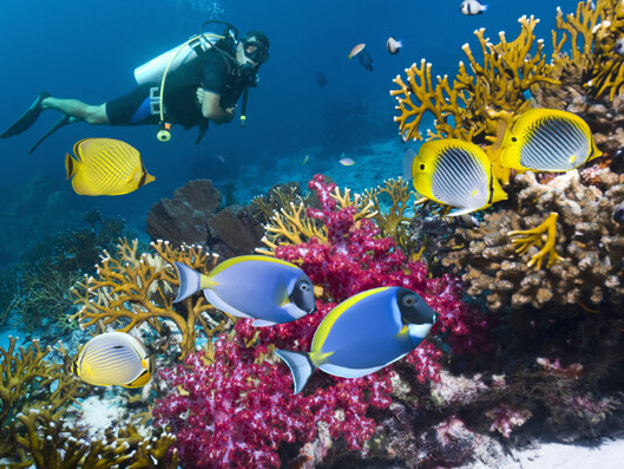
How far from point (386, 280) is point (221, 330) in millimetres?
2316

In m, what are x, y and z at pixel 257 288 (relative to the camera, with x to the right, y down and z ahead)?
(-0.27, 0.27, 1.67)

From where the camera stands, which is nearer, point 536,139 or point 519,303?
point 536,139

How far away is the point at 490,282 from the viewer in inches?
89.2

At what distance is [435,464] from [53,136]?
68863 millimetres

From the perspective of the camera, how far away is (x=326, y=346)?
57.5 inches

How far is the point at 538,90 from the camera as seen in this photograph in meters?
3.15

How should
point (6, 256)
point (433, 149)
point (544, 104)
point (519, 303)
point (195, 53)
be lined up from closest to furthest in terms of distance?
point (433, 149) < point (519, 303) < point (544, 104) < point (195, 53) < point (6, 256)

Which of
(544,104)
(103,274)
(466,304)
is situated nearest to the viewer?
(466,304)

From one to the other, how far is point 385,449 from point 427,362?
0.94 metres

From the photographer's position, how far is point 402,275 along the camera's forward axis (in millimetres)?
2663

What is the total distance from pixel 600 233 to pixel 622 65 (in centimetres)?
169

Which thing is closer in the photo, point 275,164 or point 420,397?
point 420,397

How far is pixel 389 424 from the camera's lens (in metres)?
2.81

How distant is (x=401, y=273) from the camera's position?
105 inches

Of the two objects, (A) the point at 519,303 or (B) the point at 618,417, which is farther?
(B) the point at 618,417

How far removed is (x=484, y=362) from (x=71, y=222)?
81.1 feet

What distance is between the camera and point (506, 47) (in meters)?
3.06

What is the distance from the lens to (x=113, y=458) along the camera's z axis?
2.18 meters

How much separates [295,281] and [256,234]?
439 cm

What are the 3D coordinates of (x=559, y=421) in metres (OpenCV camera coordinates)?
(2.09, 1.57, 2.71)

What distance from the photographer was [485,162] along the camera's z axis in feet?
5.46

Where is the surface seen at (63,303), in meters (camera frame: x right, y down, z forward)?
(-4.70, 1.30, 6.42)
